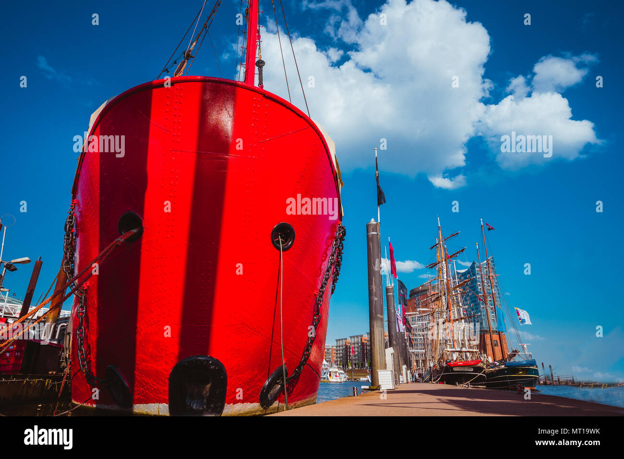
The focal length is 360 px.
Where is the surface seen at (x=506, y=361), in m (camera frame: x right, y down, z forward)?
(18.17, 12.38, 33.69)

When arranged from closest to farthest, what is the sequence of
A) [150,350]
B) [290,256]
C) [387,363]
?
[150,350], [290,256], [387,363]

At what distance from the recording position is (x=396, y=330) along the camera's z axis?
706 inches

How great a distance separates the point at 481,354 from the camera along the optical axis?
4172cm

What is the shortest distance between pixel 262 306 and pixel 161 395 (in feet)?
6.50

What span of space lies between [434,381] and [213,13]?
33.4 m

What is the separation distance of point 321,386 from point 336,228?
1944 inches

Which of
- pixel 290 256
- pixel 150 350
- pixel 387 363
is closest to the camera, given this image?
pixel 150 350

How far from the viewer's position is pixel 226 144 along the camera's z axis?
600 centimetres

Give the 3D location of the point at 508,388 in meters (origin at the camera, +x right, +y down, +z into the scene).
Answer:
(14.03, 11.36, 25.69)

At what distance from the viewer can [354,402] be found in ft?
25.2

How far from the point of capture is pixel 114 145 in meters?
6.30

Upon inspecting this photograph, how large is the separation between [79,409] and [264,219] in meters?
4.69

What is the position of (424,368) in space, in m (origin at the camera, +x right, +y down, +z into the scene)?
(21.99, 27.15, 70.31)

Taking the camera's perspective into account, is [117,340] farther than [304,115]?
No

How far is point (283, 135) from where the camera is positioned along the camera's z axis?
655 centimetres

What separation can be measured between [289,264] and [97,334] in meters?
3.46

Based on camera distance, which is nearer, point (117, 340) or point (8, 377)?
point (117, 340)

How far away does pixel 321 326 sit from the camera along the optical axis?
773cm

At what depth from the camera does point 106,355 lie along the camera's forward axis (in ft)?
19.3

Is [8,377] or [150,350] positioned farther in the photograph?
[8,377]

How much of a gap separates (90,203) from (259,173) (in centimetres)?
332

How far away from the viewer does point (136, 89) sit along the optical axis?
19.8ft
